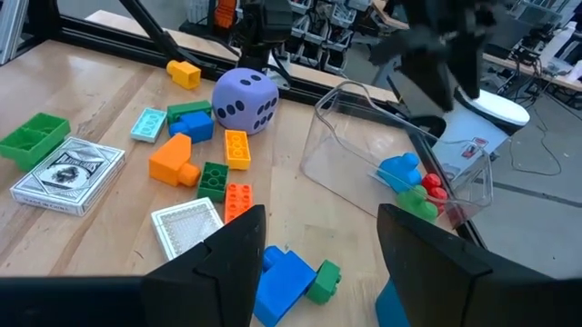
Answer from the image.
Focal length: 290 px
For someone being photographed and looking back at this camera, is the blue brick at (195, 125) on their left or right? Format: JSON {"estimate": "right"}
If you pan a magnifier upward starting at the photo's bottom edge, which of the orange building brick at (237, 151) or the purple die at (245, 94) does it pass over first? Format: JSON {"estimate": "the orange building brick"}
